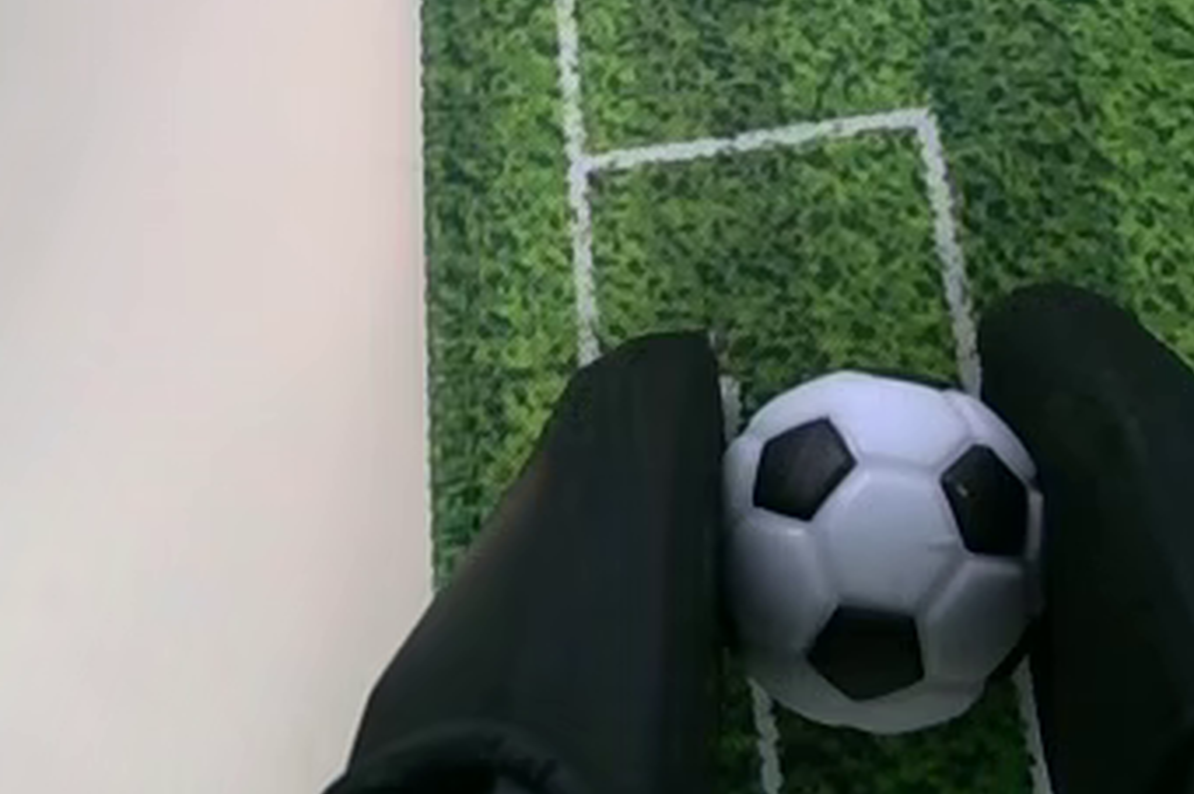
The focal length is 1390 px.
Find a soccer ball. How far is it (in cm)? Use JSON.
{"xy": [880, 533], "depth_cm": 7.9}
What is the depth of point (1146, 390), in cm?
7.9
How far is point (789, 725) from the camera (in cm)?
9.3
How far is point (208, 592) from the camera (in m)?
0.11
